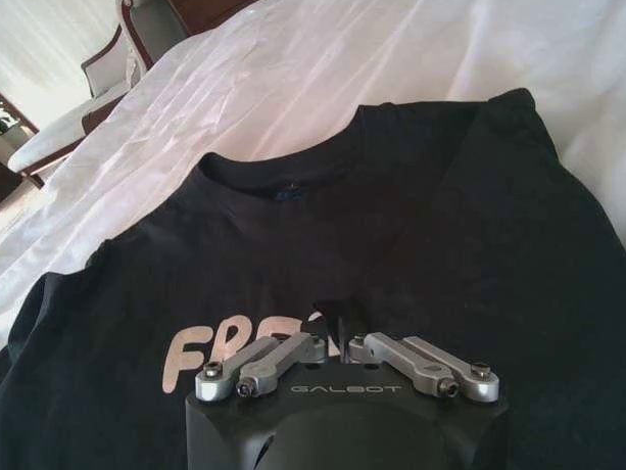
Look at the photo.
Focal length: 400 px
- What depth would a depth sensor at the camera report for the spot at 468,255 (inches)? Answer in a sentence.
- Measured from the camera, the spot at 468,255 is 9.1 inches away.
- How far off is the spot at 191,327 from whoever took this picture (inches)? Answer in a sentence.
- Along the camera's viewing axis, the spot at 191,327 is 12.0 inches out.
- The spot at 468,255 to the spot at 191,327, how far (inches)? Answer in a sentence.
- The spot at 468,255 and the spot at 191,327 sit about 8.1 inches from each other.
